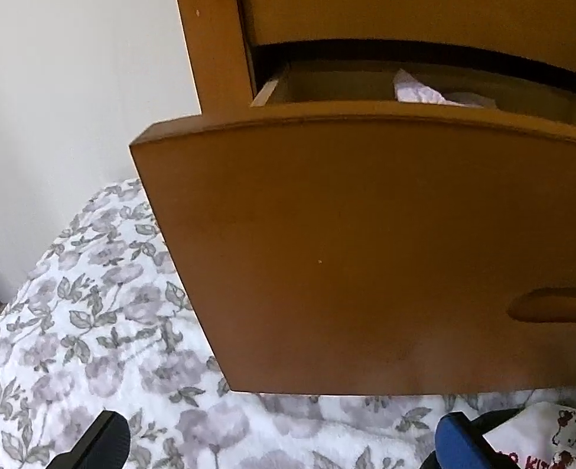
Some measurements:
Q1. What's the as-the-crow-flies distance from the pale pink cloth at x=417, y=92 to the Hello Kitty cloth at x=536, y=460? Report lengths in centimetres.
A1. 30.1

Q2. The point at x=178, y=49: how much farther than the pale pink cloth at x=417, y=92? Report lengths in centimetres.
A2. 32.2

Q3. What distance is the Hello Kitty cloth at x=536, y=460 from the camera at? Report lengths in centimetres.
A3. 15.2

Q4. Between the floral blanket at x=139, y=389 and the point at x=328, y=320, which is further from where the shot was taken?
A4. floral blanket at x=139, y=389

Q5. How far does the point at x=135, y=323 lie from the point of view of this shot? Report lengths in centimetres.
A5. 40.1

